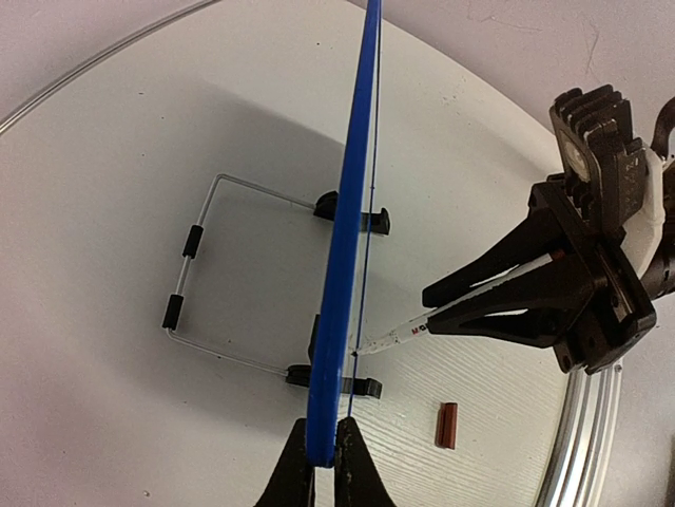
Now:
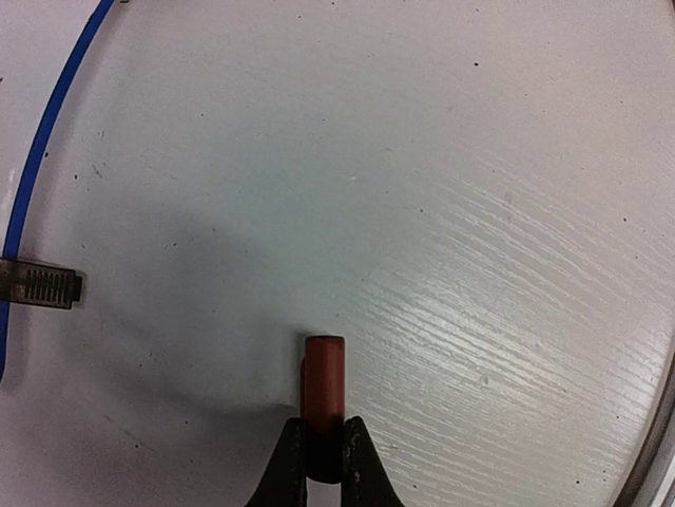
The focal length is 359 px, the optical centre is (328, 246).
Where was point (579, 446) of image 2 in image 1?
[529, 442]
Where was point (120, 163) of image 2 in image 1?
[379, 337]
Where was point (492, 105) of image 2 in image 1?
hidden
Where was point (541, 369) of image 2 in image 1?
[514, 413]
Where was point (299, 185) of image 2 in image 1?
[445, 353]
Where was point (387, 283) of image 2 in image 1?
[471, 385]
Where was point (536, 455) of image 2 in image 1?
[515, 444]
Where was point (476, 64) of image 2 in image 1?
hidden
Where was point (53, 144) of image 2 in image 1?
hidden
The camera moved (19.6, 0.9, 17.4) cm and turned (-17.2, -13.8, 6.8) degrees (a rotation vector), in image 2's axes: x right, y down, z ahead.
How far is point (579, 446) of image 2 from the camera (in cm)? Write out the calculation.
Same point in image 1: (529, 442)
Lens distortion: too large to triangulate
Depth by eye ≈ 9.8 cm
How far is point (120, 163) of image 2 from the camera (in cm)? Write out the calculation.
Same point in image 1: (379, 337)
Lens distortion: too large to triangulate
Depth by eye ≈ 11.5 cm
